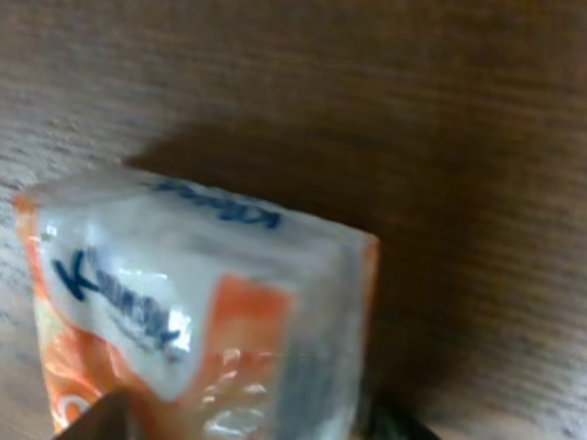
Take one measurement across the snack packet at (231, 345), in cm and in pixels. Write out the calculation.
True size ≈ 5.5 cm
Opposite edges: (40, 345), (362, 345)
Size in the image = 362 - 40 = 322 px
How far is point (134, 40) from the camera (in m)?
0.09
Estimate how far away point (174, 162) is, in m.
0.10
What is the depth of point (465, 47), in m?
0.07
